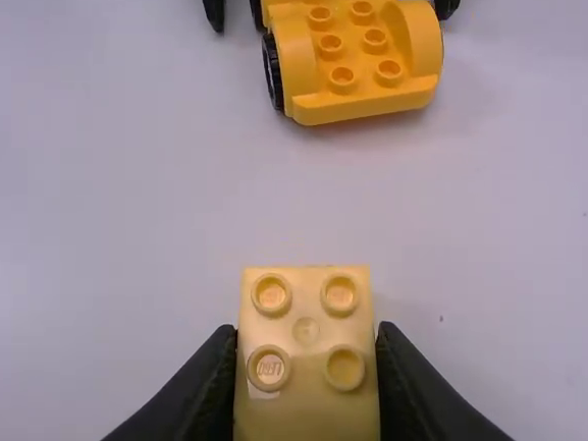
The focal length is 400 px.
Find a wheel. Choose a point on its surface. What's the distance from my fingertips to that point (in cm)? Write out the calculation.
Where the fingertips would meet: at (308, 347), depth ≈ 9.5 cm
Wheel: at (269, 48), depth ≈ 13.3 cm
Forward = object depth - fingertip depth = 13.3 - 9.5 = 3.8 cm
Right of the fingertips ≈ -1.3 cm
Down from the fingertips ≈ -8.6 cm
Straight-line distance = sqrt(forward^2 + right^2 + down^2) = sqrt(3.8^2 + (-1.3)^2 + (-8.6)^2) = 9.5 cm
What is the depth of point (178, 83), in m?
0.159
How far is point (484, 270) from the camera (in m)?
0.123
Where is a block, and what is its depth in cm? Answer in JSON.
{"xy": [306, 384], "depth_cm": 8.6}
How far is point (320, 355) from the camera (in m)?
0.089
